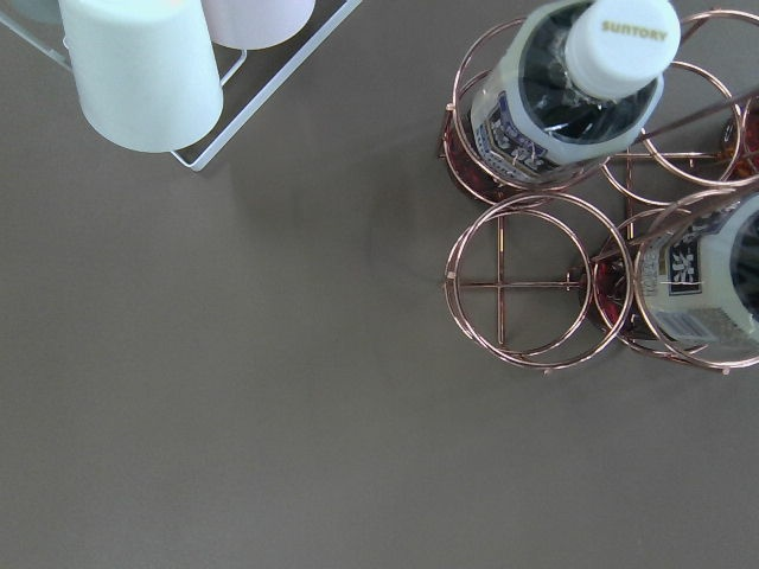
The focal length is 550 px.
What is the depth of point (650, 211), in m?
0.36
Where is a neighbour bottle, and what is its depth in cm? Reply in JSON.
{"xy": [713, 280], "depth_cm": 21.7}
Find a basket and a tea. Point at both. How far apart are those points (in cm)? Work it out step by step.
Basket: at (518, 282), depth ≈ 37.0 cm
Tea: at (582, 88), depth ≈ 21.3 cm
Difference across the image ≈ 7.5 cm
Depth difference = 37.0 − 21.3 = 15.7 cm
Distance = √(difference across the image² + depth difference²) = √(7.5² + 15.7²) = 17.4 cm
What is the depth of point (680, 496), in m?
0.36
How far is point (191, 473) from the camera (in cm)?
37.7
